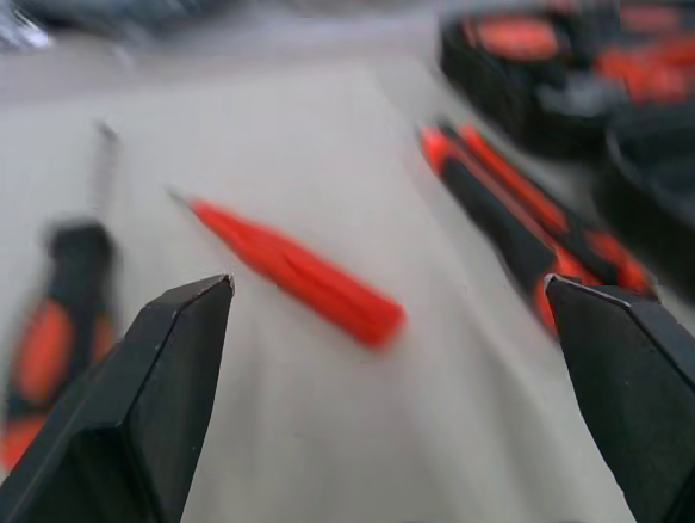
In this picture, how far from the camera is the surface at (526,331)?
approx. 15.1 centimetres
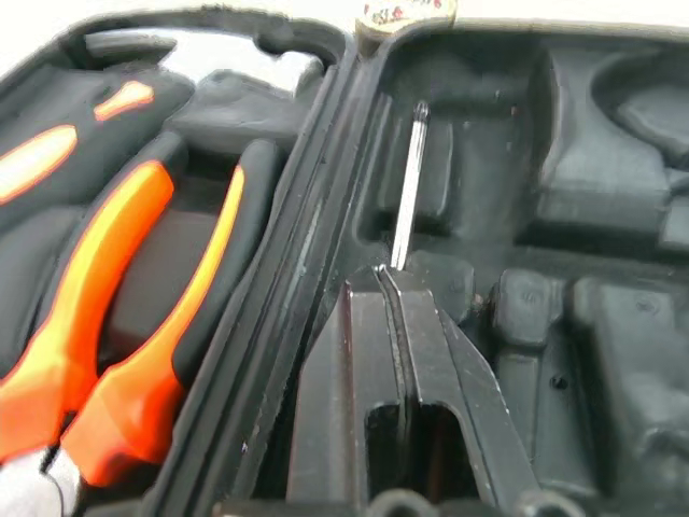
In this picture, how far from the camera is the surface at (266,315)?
approx. 10.2 centimetres
